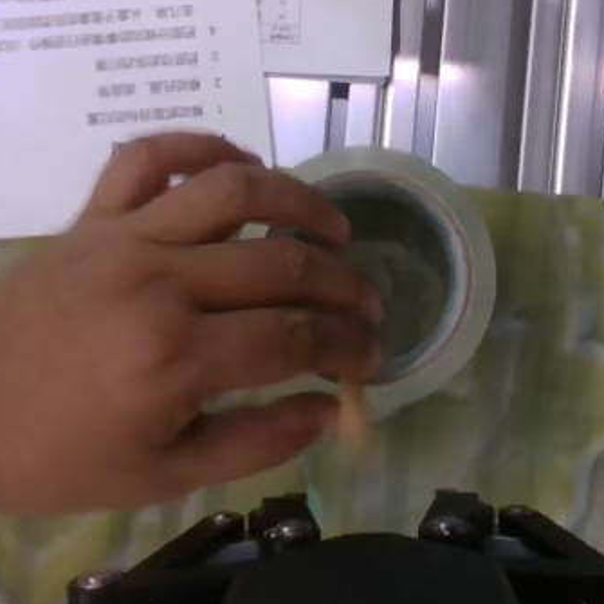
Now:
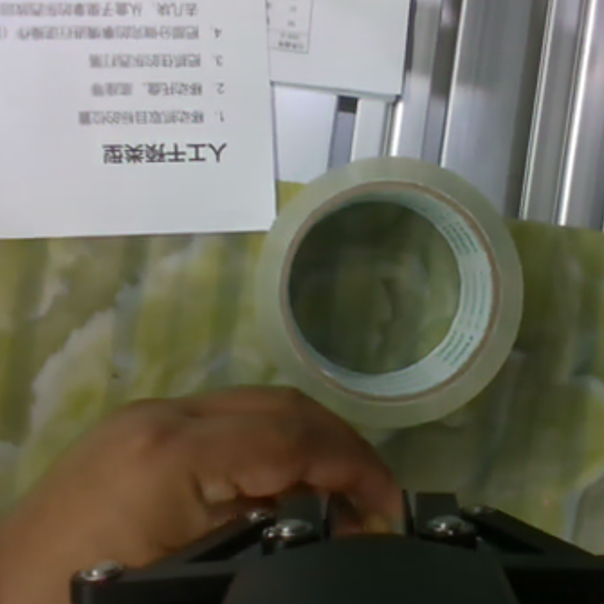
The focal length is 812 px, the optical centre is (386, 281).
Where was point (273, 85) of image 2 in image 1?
[266, 76]
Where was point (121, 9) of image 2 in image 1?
[123, 15]
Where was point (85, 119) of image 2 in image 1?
[93, 120]
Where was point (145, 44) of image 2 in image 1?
[145, 46]
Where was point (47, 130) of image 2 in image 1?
[59, 133]
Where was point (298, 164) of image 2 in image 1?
[294, 151]
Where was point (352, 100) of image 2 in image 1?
[344, 85]
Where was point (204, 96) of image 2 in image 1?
[203, 91]
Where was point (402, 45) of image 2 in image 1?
[389, 30]
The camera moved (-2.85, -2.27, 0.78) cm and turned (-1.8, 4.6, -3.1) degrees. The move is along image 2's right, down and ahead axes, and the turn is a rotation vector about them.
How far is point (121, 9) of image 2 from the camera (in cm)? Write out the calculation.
Same point in image 1: (123, 15)
Lens distortion: small
Without the rotation = (123, 15) rotated by (1.8, -4.6, 3.1) degrees = (62, -38)
Shift in x = 62 - 121 = -59 px
Pixels from centre = 62 - 386 = -324 px
Depth = (focal length * move right - pixels from centre * move ahead) / shift = (812 * (-2.85) - (-324) * 0.78) / (-59) = (-2314.2 - (-252.72)) / (-59) = -2061.48 / (-59) = 34.9 cm
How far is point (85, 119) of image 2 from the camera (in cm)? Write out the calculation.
Same point in image 1: (93, 120)
Lens distortion: small
Without the rotation = (93, 120) rotated by (1.8, -4.6, 3.1) degrees = (25, 69)
Shift in x = 25 - 85 = -60 px
Pixels from centre = 25 - 386 = -361 px
Depth = (focal length * move right - pixels from centre * move ahead) / shift = (812 * (-2.85) - (-361) * 0.78) / (-60) = (-2314.2 - (-281.58)) / (-60) = -2032.62 / (-60) = 33.9 cm
